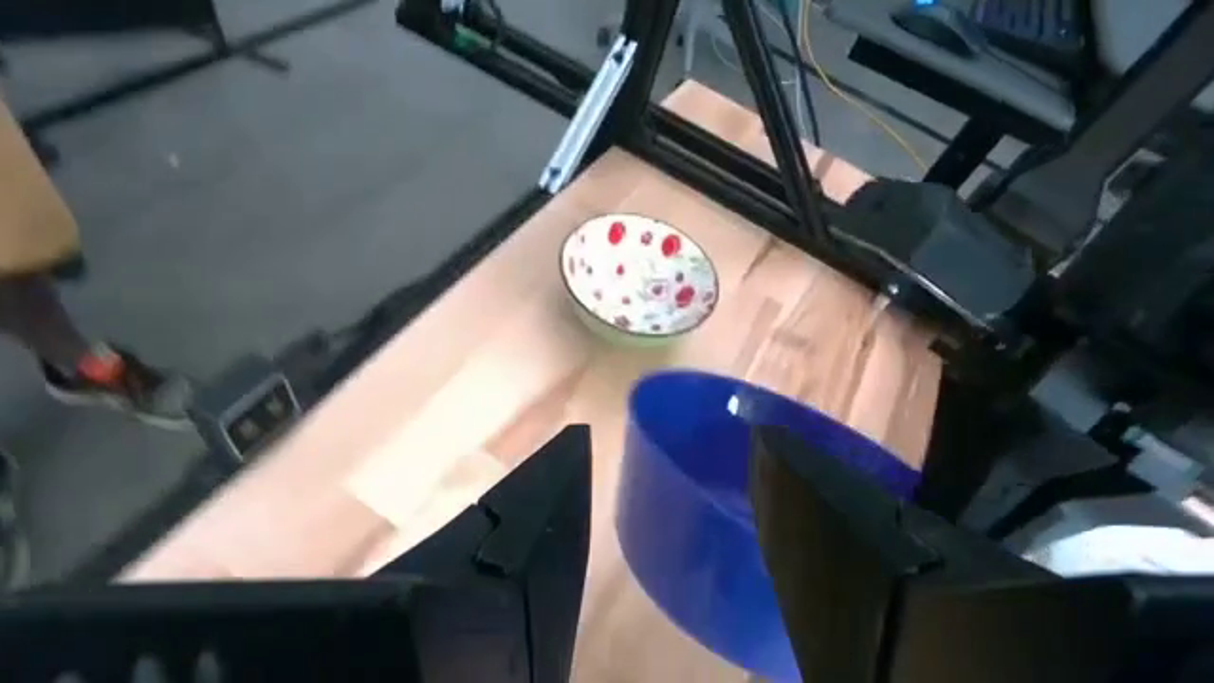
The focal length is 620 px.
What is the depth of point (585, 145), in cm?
58.9
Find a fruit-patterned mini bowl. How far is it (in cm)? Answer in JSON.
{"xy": [638, 274], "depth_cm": 51.5}
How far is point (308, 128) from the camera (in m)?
1.803
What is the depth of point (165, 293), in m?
1.375
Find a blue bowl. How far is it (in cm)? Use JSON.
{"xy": [685, 522], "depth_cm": 14.6}
